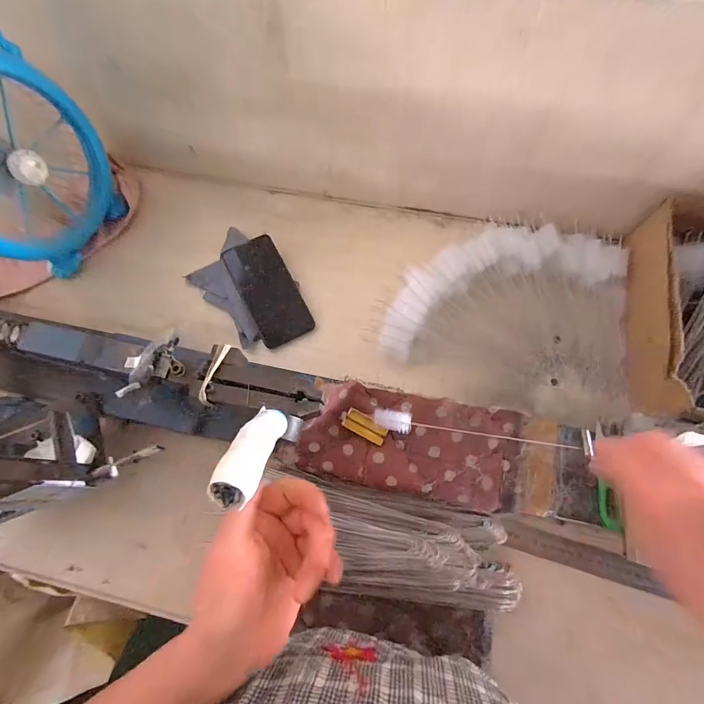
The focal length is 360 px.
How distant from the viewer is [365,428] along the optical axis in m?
0.396

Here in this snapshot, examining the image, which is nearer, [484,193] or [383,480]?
[383,480]

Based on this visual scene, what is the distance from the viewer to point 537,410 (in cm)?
46.3

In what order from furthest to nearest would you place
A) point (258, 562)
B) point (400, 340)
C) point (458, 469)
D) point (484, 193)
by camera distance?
point (484, 193), point (400, 340), point (458, 469), point (258, 562)

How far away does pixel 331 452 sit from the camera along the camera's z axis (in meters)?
0.399

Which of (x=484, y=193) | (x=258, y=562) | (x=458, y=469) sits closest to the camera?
(x=258, y=562)

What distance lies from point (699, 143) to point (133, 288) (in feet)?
2.504

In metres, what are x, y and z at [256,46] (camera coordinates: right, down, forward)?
(-0.111, -0.351, 0.421)

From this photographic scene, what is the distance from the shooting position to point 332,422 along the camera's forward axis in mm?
402

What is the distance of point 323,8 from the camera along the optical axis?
374mm

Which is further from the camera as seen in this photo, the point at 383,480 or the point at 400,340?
the point at 400,340

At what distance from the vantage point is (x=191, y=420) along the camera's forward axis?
41.2 centimetres

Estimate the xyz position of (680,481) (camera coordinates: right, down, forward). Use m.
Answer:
(0.192, 0.076, 0.207)

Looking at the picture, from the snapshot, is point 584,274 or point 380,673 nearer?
point 380,673

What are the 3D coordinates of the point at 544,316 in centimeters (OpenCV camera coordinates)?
(26.2, -4.6, 48.8)

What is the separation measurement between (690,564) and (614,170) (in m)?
0.470

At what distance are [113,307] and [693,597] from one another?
0.693 m

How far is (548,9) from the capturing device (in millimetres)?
349

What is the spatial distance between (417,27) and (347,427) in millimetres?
413

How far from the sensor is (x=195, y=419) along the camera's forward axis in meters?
0.414

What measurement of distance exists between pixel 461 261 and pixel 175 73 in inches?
18.40

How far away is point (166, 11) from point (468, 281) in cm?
48.2

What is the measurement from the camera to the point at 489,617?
0.369 metres
